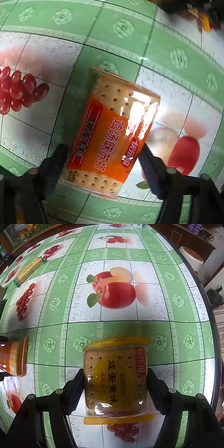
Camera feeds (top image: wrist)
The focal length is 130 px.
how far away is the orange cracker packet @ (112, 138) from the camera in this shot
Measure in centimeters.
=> approximately 10.2 cm
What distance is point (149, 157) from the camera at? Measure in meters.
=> approximately 0.087 m
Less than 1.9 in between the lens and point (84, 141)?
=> no
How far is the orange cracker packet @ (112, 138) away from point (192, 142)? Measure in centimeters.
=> approximately 10.3 cm
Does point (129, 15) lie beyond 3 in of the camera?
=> yes
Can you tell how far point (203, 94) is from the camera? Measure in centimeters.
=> approximately 12.8 cm
